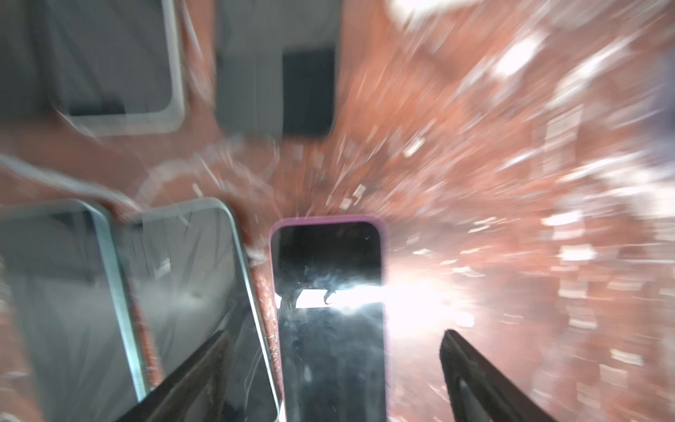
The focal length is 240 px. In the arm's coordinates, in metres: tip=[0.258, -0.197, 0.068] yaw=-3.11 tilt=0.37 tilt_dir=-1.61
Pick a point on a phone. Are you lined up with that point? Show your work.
Phone: at (327, 252)
Where the gripper would land: (333, 280)
Offset right in the picture: about -0.004 m
Offset up in the picture: about 0.018 m
Picture right, in the arm's axes = (cos(yaw), sin(yaw)) = (cos(-3.11), sin(-3.11)) = (-1.000, -0.032)
Picture up, in the arm's axes = (-sin(yaw), cos(yaw)) = (0.032, -1.000)
Move = offset right * picture right + offset up * picture up = -0.004 * (-1.000, -0.032) + 0.018 * (0.032, -1.000) = (0.005, -0.018) m
Target = tip + move = (0.258, -0.197) + (0.005, -0.018) = (0.263, -0.215) m
Distance to move = sqrt(0.005^2 + (-0.018)^2) = 0.019 m
Lined up (within 0.02 m)? 0.019 < 0.02, so yes
